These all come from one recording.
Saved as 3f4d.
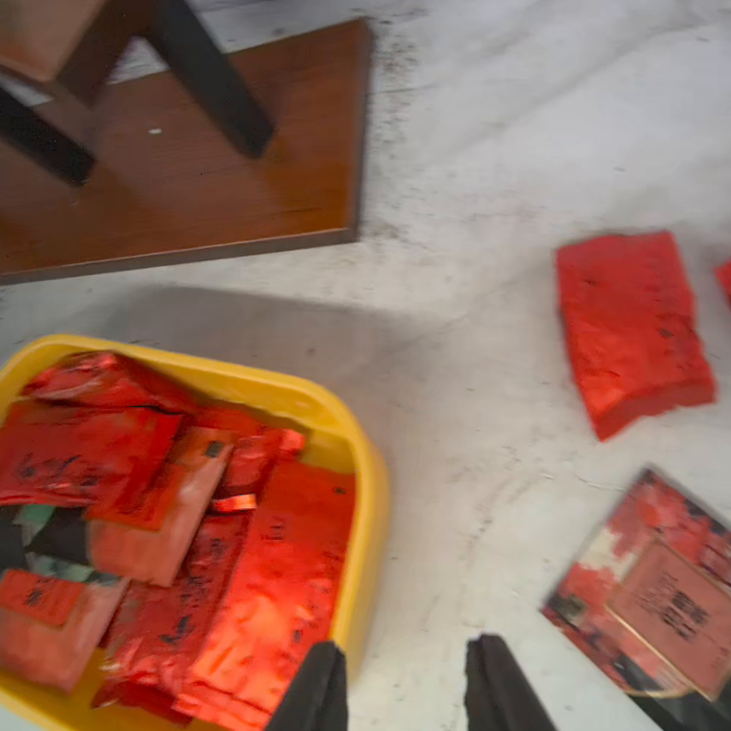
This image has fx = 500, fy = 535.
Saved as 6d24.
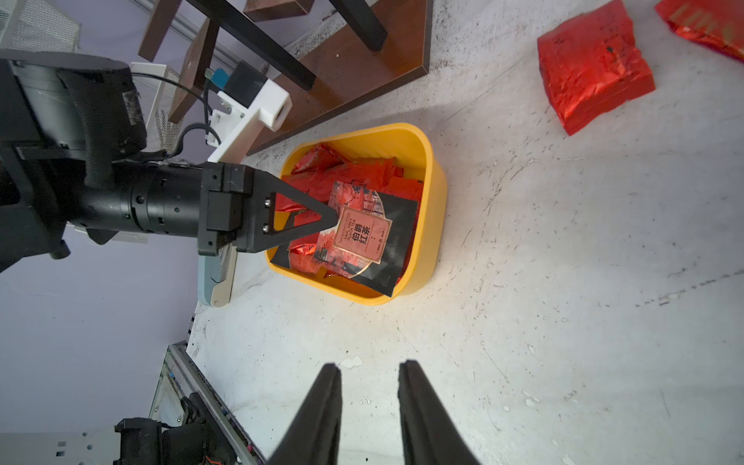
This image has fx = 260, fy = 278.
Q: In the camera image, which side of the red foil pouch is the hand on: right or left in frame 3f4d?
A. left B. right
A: B. right
